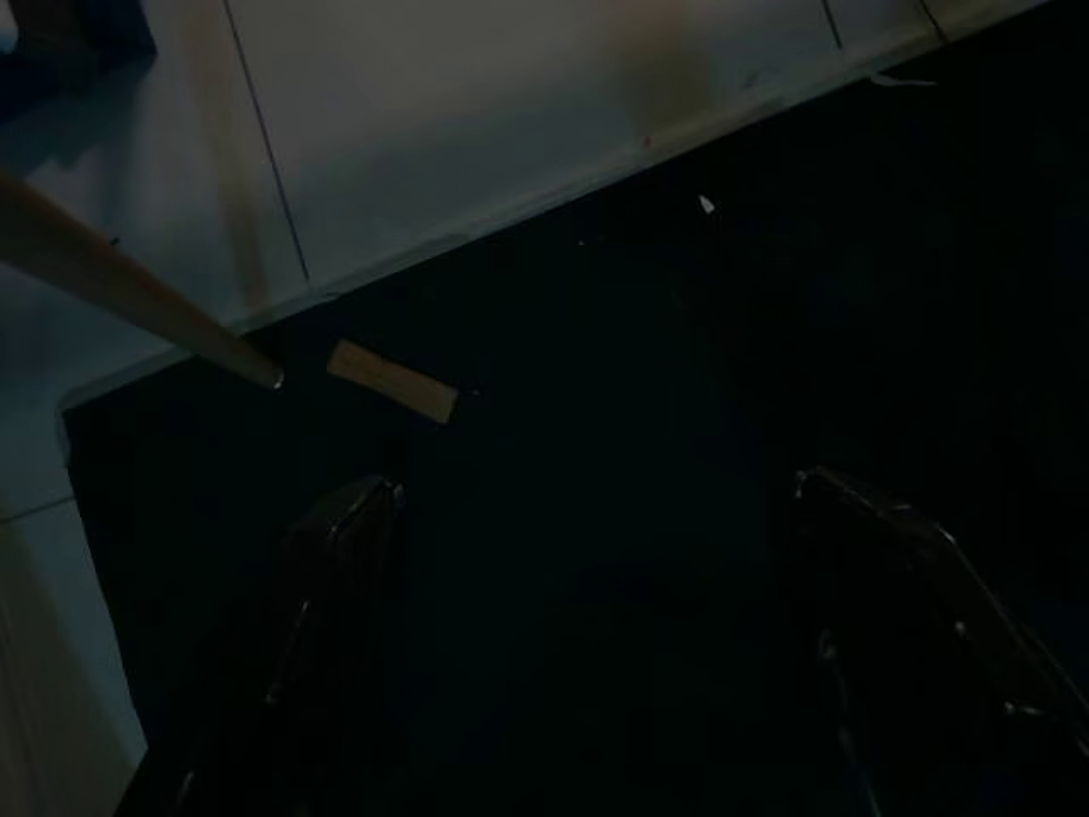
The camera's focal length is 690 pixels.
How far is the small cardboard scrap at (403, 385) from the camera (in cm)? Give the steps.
True span: about 14.4 cm
Edges: (333, 354), (453, 408)
Apparent span = sqrt((453 - 333)^2 + (408 - 354)^2) = 132 px
Depth = focal length * true span / apparent span = 690 * 14.4 / 132 = 75.3 cm
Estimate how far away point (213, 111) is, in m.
0.77
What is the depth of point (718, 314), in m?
0.66
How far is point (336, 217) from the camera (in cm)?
74.1
